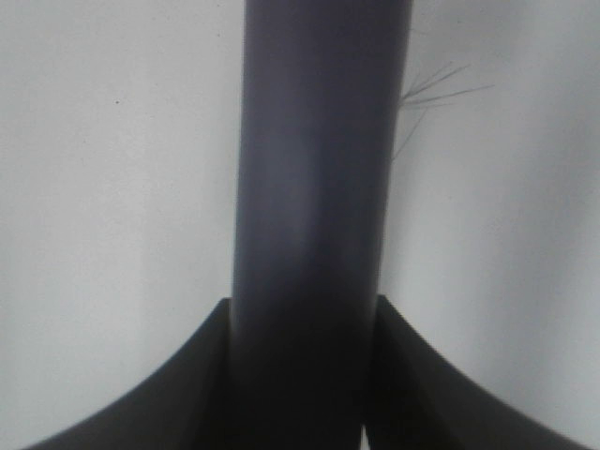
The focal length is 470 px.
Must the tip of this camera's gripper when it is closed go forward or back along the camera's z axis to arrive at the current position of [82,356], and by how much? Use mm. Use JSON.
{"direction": "back", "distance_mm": 34}

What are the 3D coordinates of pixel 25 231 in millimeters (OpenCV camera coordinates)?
(-131, 11, 227)

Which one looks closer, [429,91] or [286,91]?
[286,91]

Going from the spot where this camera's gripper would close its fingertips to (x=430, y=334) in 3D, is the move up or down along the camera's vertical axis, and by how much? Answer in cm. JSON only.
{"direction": "down", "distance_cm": 3.5}

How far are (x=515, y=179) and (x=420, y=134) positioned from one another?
5.3cm

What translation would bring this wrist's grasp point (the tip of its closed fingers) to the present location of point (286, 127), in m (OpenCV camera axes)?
(-0.003, -0.049, -0.022)

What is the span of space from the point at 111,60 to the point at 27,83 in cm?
3.9

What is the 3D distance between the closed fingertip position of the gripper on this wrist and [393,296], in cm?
13.3

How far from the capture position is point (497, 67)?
21.9 centimetres

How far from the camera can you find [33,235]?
0.746 feet

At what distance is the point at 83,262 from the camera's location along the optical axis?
23.1cm

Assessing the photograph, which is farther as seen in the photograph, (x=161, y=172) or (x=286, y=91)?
(x=161, y=172)

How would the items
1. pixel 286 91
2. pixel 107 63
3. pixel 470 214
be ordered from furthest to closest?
1. pixel 470 214
2. pixel 107 63
3. pixel 286 91

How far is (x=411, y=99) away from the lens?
0.725ft

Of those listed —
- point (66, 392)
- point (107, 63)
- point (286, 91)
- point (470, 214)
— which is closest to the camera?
point (66, 392)

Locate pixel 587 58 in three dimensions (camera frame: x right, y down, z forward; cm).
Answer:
(13.3, -7.0, 22.0)

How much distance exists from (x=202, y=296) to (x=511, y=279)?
0.159 metres

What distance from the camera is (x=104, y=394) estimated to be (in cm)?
8.7

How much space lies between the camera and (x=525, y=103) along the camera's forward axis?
22.4 centimetres

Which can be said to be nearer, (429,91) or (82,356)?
(82,356)

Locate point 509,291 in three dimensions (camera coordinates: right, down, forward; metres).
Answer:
(0.109, 0.043, 0.246)

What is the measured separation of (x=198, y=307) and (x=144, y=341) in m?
0.137

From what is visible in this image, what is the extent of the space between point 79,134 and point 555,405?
212mm

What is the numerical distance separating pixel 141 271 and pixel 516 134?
19.4cm

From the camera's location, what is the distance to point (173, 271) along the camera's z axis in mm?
235

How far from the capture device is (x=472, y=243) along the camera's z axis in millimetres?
239

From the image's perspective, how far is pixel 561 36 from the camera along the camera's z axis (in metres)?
0.217
